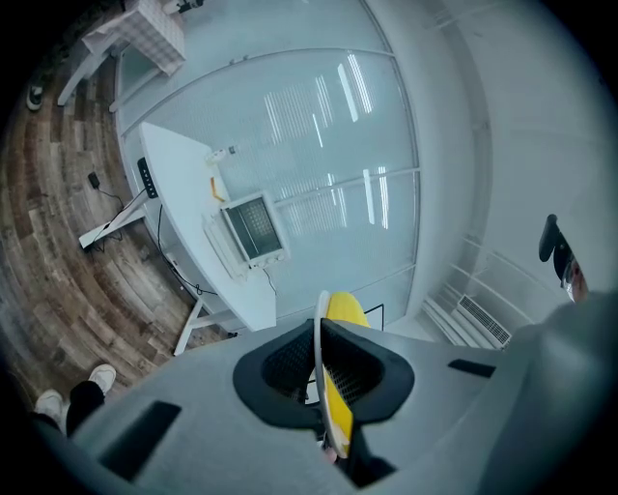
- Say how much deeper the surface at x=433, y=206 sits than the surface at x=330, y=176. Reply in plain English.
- In this image, the surface at x=433, y=206 is behind the surface at x=330, y=176 by roughly 0.306 meters.
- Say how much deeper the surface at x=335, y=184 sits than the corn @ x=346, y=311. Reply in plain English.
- In this image, the surface at x=335, y=184 is behind the corn @ x=346, y=311 by roughly 0.977 meters.
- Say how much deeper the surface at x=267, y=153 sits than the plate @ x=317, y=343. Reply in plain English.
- In this image, the surface at x=267, y=153 is behind the plate @ x=317, y=343 by roughly 0.829 meters.
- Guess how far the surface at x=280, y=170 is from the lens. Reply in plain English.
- In camera coordinates, the surface at x=280, y=170 has a depth of 0.975 meters.
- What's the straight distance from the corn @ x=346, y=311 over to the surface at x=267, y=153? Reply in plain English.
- A straight line from the corn @ x=346, y=311 to the surface at x=267, y=153 would be 1.126 meters long.
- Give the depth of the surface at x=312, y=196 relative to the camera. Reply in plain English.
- In this image, the depth of the surface at x=312, y=196 is roughly 1.105 meters.
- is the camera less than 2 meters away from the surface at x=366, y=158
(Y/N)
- Y
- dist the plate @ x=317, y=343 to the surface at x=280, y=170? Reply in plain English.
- As the crow flies, the plate @ x=317, y=343 to the surface at x=280, y=170 is 1.116 meters.
